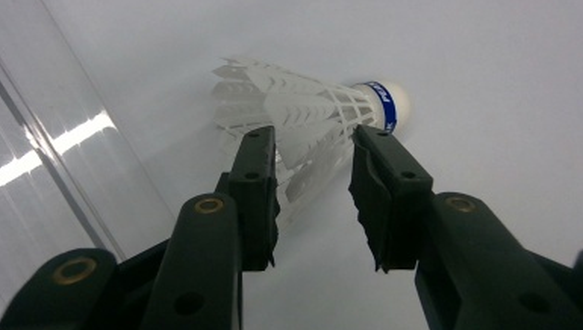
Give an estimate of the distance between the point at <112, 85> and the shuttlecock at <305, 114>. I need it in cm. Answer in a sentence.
The distance separating the point at <112, 85> and the shuttlecock at <305, 114> is roughly 9.4 centimetres.
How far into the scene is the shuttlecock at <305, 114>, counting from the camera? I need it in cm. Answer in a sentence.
The distance between the lens and the shuttlecock at <305, 114> is 10.7 centimetres.
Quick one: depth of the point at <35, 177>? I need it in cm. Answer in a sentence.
The camera sees the point at <35, 177> at a depth of 13.6 centimetres.
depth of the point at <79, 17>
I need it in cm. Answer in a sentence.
From the viewpoint of this photo, the point at <79, 17> is 14.6 centimetres away.
